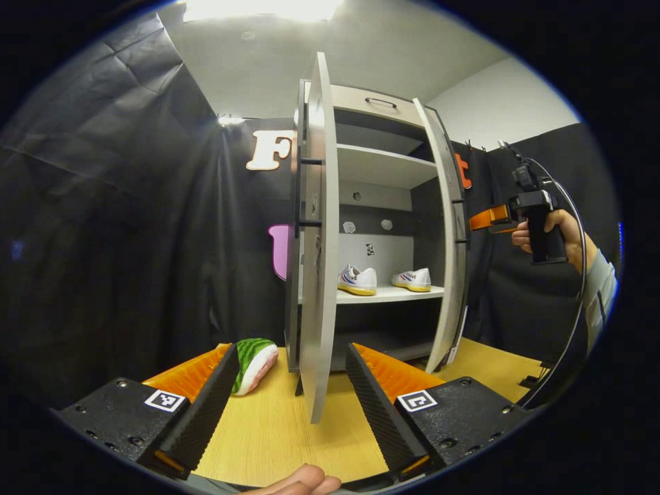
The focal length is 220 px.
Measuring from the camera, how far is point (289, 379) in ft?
1.75

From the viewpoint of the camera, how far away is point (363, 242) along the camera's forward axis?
827 mm

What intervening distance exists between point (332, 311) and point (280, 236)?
0.86 meters

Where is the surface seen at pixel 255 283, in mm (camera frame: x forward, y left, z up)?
(1027, 365, -204)

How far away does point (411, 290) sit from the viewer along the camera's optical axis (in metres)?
0.61

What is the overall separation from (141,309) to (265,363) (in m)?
0.40

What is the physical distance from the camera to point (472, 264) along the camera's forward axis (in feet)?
3.68

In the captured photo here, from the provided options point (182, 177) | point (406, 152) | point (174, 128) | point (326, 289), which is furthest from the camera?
point (406, 152)

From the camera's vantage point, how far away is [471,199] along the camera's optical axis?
1132 mm

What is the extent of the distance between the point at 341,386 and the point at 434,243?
60.6 cm

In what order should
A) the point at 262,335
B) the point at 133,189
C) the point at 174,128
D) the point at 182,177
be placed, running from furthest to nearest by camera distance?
the point at 262,335 > the point at 182,177 > the point at 174,128 > the point at 133,189

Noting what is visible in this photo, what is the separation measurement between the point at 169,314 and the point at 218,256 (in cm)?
43.2

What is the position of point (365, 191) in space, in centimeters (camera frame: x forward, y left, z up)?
(83.8, -14.5, 24.9)

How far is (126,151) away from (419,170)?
868mm

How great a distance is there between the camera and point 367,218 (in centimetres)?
83.5

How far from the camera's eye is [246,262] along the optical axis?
3.347ft

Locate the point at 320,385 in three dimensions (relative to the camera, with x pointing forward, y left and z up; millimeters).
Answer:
(233, 4, -202)

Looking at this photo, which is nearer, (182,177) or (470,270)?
(182,177)

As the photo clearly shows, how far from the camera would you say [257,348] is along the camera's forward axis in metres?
0.53

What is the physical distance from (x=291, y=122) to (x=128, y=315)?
1335mm

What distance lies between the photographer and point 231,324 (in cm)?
97.9

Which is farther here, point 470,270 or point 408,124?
point 470,270
